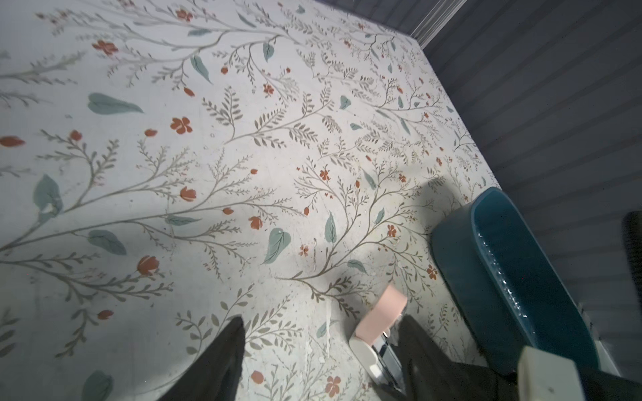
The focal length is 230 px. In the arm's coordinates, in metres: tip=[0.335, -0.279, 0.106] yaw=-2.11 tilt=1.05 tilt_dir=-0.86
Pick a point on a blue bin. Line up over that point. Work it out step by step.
Blue bin: pixel (533, 311)
Going straight down, the gripper lands at: (257, 331)
Offset right in the image ≈ 0.423 m
Offset up in the image ≈ 0.022 m
Image right, in the arm's axes = (cos(yaw), sin(yaw)) = (cos(-2.11), sin(-2.11)) = (-0.513, -0.858)
Image up, in the arm's axes = (-sin(yaw), cos(yaw)) = (0.858, -0.513)
Move = offset right · image right + offset up · image up = 0.423 · (-0.513, -0.858) + 0.022 · (0.858, -0.513) = (-0.198, -0.374) m
Goal = tip + move = (0.335, -0.279) + (-0.198, -0.374) = (0.137, -0.653) m
Distance to move = √((-0.198)² + (-0.374)²) = 0.423 m
Lined up before the move (within 0.02 m)? 0.423 ≥ 0.02, so no
